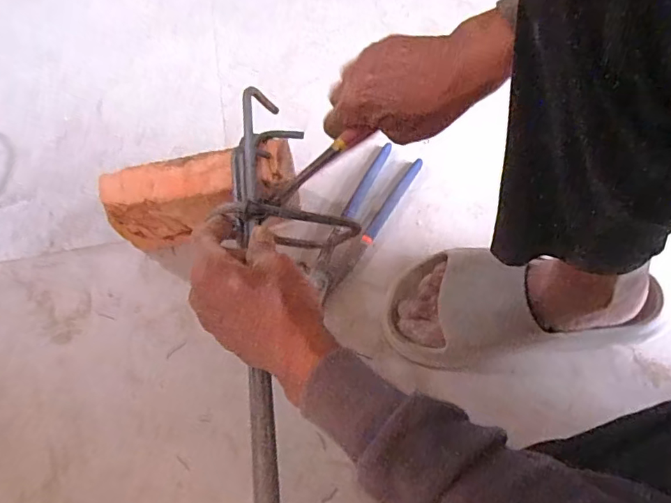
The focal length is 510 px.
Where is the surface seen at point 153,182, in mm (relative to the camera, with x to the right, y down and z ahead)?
(-177, -67, 498)

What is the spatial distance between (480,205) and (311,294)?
1.027 feet

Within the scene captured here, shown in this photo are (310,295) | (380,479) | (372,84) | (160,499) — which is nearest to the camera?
(380,479)

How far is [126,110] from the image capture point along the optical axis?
0.665 metres

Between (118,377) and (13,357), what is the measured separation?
0.114 m

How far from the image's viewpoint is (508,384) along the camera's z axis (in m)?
0.508

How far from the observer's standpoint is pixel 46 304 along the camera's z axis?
55.9 centimetres

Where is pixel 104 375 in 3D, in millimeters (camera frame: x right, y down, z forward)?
(-240, 129, 531)

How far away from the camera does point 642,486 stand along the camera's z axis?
268mm

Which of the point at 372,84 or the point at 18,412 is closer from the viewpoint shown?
the point at 372,84

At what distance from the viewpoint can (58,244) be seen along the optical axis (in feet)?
1.926

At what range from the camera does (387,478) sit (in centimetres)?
26.0

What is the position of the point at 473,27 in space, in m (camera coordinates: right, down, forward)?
(0.095, -0.154, 0.352)

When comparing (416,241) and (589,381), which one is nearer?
(589,381)

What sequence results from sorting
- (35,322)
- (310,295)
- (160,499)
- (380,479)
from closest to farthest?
(380,479) < (310,295) < (160,499) < (35,322)

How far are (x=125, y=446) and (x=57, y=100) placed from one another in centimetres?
44.7

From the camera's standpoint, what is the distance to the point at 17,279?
1.872 feet

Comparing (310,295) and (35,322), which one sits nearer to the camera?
(310,295)

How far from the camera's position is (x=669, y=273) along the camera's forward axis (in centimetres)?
52.4

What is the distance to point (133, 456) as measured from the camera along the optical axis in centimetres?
50.0

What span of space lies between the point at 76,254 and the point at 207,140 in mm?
206

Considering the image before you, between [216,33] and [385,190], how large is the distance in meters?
0.340

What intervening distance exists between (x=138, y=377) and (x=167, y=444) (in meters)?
0.076
